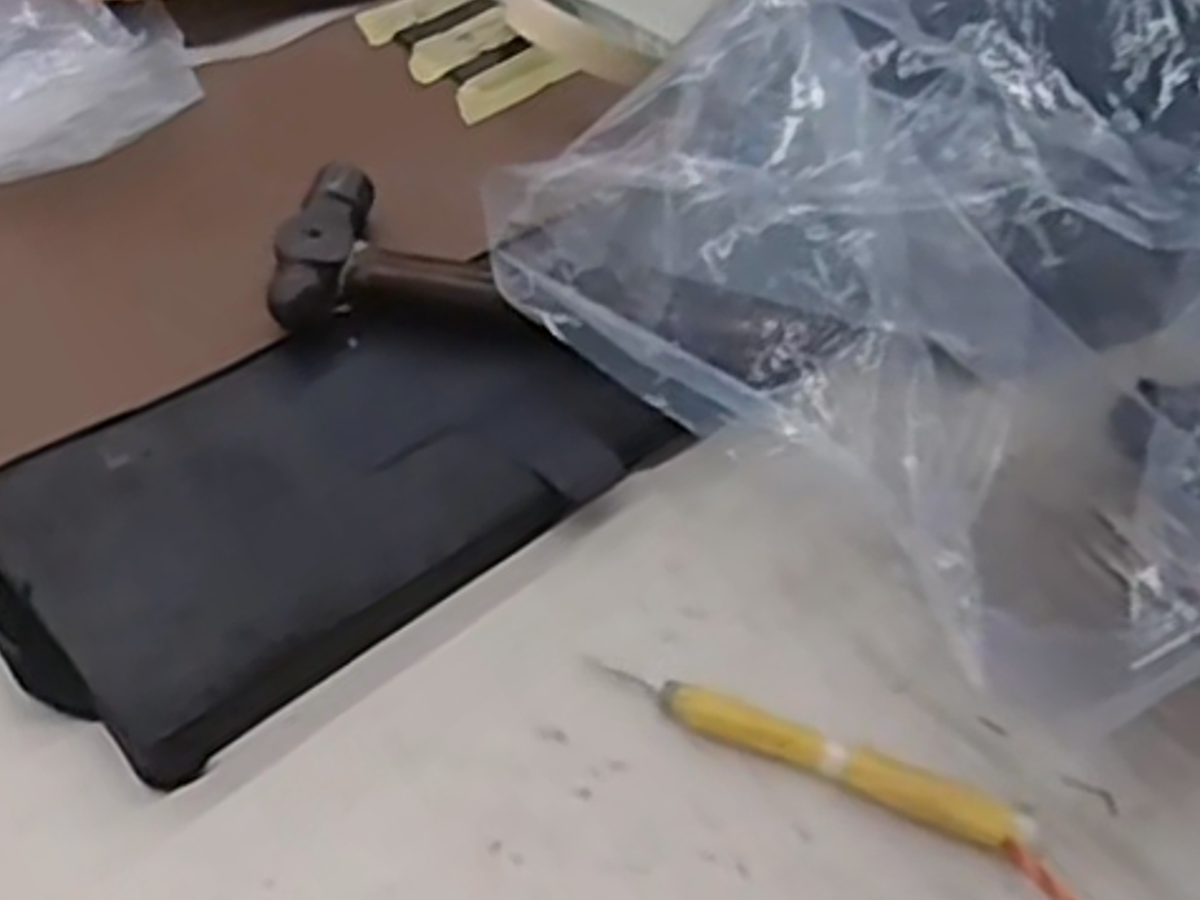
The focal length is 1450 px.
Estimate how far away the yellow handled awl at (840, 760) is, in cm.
41.8
